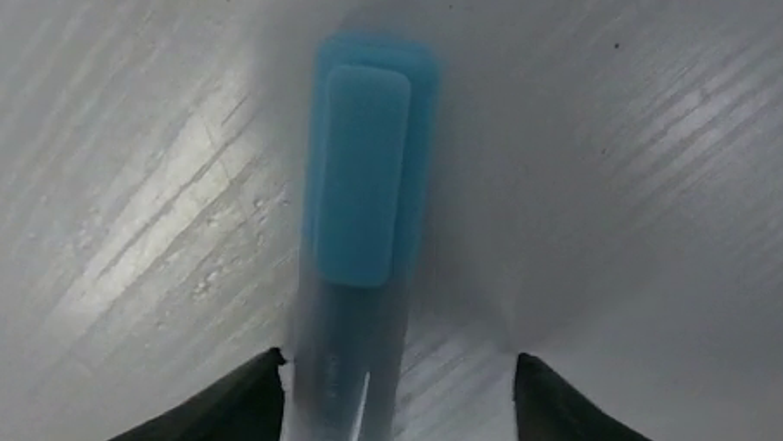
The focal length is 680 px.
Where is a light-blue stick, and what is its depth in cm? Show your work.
Location: (358, 308)
Edges: (300, 285), (408, 296)
Apparent size = √((408 − 300)² + (296 − 285)²) = 109 px
True size ≈ 2.2 cm
Depth = focal length × true size ÷ apparent size = 680 × 2.2 ÷ 109 = 13.7 cm
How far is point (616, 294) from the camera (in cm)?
14.7
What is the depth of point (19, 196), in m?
0.137
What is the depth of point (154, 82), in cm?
12.8
